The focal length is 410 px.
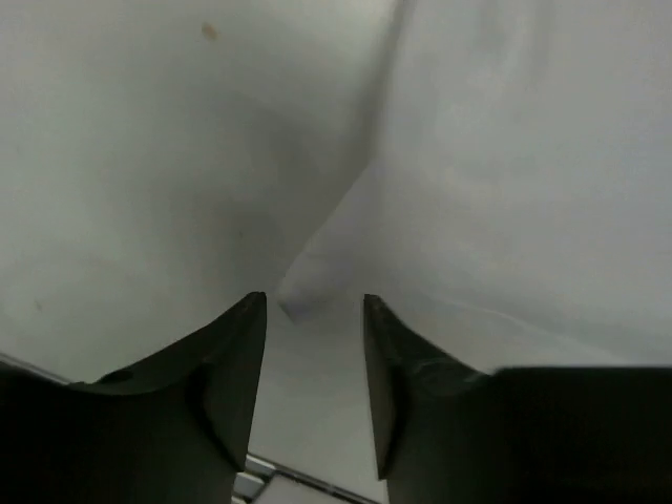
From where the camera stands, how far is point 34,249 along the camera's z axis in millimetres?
196

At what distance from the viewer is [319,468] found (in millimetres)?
261

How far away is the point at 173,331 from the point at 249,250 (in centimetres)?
6.7

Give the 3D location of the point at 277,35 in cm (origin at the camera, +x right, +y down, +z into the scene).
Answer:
(-1.8, -7.8, 14.5)

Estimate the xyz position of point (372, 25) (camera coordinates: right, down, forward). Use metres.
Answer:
(0.015, -0.080, 0.142)

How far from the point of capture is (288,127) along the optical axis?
0.526ft

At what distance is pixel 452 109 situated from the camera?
0.501 ft

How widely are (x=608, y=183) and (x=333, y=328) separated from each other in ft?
0.439

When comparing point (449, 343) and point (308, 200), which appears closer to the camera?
point (308, 200)

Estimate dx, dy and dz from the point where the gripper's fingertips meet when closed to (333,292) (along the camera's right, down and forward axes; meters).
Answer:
(0.008, 0.000, 0.046)

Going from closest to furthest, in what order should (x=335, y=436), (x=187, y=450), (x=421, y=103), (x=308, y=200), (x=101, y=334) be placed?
(x=187, y=450), (x=421, y=103), (x=308, y=200), (x=101, y=334), (x=335, y=436)

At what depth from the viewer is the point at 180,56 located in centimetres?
15.1

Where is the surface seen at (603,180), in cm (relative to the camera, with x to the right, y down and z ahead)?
(10.8, -3.0, 16.1)

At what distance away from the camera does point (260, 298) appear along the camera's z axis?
13.4 cm

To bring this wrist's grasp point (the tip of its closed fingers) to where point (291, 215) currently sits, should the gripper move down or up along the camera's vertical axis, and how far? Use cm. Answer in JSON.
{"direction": "up", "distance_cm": 3.4}

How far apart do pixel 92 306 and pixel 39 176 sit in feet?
0.225

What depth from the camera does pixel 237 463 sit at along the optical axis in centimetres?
10.0

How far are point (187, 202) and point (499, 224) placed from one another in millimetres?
134

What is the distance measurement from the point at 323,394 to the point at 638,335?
0.160 metres

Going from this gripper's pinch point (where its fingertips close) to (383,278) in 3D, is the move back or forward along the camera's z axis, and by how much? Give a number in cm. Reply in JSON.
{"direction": "forward", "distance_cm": 4.1}

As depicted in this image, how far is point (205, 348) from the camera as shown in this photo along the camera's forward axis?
0.092 m

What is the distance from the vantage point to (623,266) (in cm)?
17.8

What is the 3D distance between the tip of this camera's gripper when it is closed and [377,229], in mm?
48

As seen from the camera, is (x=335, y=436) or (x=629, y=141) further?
(x=335, y=436)

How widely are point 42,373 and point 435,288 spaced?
0.740 ft

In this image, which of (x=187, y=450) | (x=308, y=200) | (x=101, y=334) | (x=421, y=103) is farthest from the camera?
(x=101, y=334)

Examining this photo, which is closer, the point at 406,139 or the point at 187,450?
the point at 187,450
